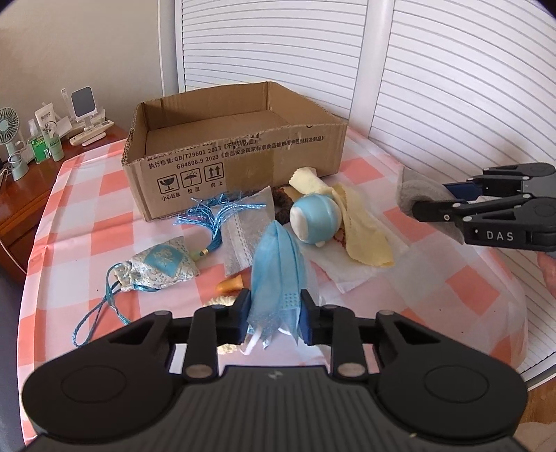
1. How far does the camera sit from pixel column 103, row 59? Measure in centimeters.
59.1 cm
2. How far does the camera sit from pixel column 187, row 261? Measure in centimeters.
21.1 cm
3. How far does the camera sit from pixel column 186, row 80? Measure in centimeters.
82.6 cm
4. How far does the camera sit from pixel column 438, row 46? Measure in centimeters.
27.8 cm
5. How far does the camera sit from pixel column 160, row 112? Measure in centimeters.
38.5 cm
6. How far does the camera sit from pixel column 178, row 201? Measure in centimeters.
25.6 cm
